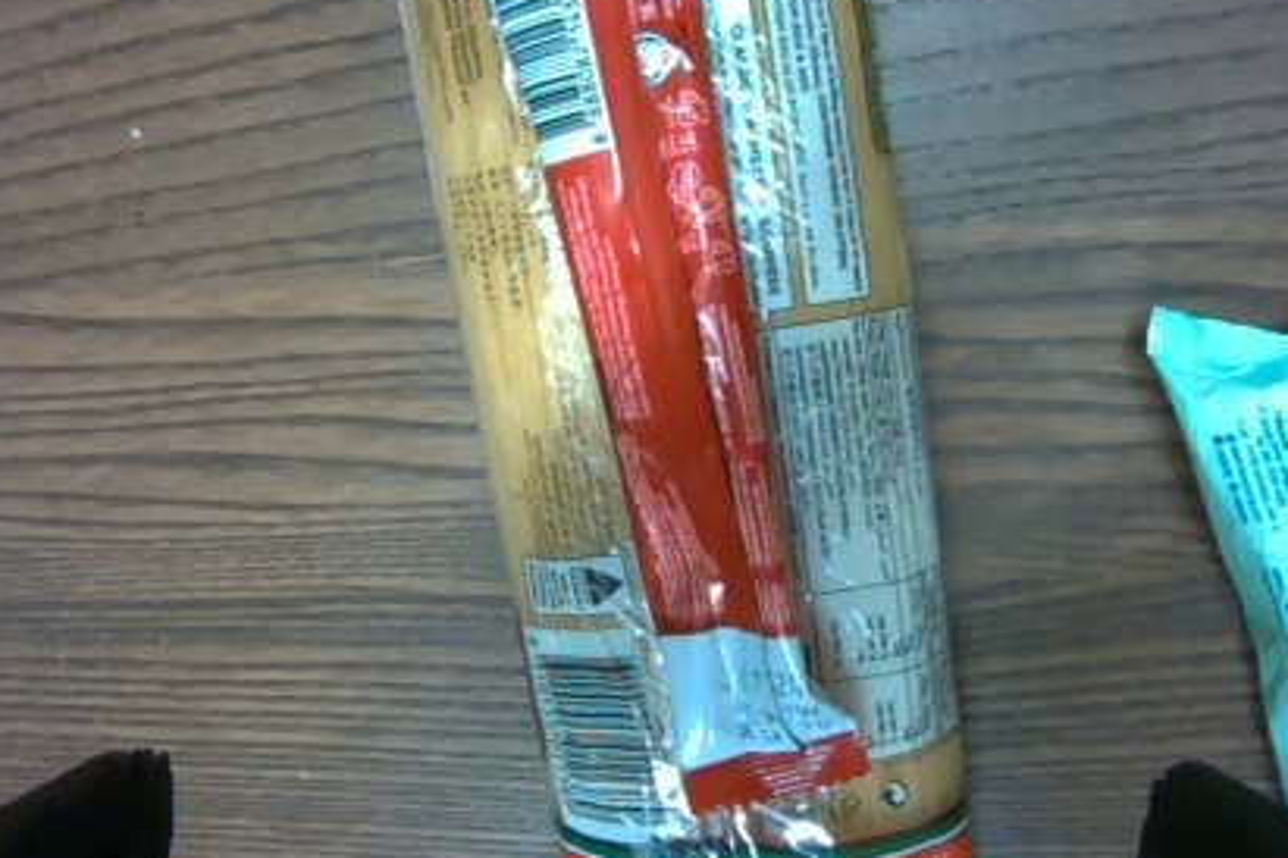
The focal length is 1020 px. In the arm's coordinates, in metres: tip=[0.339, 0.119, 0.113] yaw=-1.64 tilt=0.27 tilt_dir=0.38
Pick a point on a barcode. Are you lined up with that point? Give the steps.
Barcode: pixel (546, 51)
Spot straight below the gripper: (718, 556)
Error right in the image ~ -0.029 m
Error up in the image ~ 0.082 m
Image right, in the arm's axes = (cos(yaw), sin(yaw)) = (cos(-1.64), sin(-1.64)) = (-0.069, -0.998)
Image up, in the arm's axes = (-sin(yaw), cos(yaw)) = (0.998, -0.069)
Move = error right * image right + error up * image up = -0.029 * (-0.069, -0.998) + 0.082 * (0.998, -0.069) = (0.084, 0.023) m
Goal = tip + move = (0.339, 0.119) + (0.084, 0.023) = (0.423, 0.142) m
Distance to move = sqrt(0.084**2 + 0.023**2) = 0.087 m
Lined up (within 0.02 m)? 0.087 >= 0.02, so no
